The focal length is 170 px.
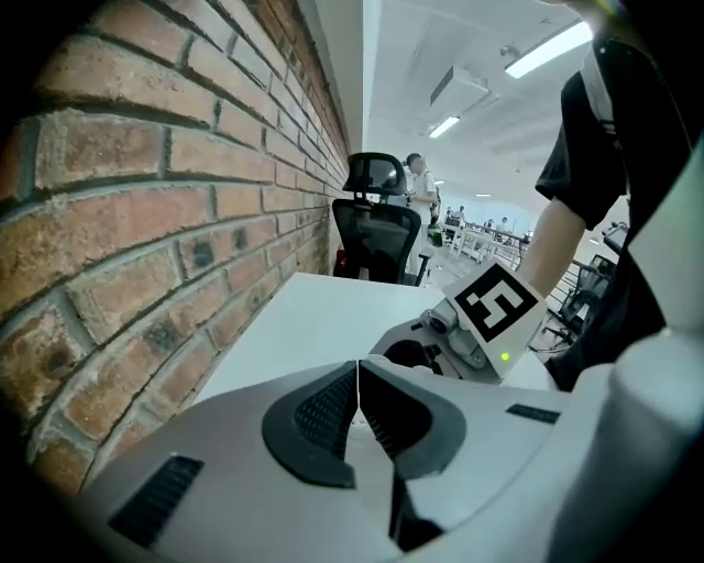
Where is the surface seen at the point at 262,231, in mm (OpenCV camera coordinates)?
(-181, -96, 294)

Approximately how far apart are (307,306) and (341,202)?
26.49 inches

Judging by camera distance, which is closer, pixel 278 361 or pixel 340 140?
pixel 278 361

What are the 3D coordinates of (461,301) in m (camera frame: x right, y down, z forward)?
(0.095, 0.019, 0.133)

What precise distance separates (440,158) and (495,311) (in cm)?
480.7

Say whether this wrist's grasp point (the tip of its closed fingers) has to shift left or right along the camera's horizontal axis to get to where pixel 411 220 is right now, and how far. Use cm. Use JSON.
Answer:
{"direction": "right", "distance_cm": 24.5}

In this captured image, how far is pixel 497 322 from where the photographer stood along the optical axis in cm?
10.2

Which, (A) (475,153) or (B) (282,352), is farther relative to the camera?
(A) (475,153)

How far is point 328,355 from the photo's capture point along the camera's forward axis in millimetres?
243

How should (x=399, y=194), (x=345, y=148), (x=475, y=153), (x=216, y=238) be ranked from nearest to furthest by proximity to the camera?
(x=216, y=238)
(x=399, y=194)
(x=345, y=148)
(x=475, y=153)

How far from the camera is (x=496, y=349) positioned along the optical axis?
0.10 metres

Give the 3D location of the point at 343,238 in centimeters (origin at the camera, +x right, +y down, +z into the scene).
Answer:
(-6.5, -25.5, 97.8)

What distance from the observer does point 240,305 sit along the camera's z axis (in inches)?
9.83

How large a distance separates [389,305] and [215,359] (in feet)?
1.19

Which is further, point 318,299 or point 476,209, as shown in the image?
point 476,209

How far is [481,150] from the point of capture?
107.19 inches

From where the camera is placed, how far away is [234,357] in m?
0.20

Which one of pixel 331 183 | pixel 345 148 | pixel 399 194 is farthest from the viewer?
pixel 345 148

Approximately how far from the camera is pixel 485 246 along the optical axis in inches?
124.60

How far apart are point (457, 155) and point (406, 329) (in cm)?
484.8

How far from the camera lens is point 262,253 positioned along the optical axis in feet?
1.01

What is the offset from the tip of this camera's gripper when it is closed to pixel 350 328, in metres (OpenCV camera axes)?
(-0.016, 0.037, 0.198)

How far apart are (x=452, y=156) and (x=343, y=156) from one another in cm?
373.0

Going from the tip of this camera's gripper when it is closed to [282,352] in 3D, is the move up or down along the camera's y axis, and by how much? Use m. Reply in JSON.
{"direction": "down", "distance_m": 0.058}

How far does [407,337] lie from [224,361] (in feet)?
0.84

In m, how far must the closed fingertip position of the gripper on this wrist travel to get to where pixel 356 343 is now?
0.17

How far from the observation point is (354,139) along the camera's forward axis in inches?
37.64
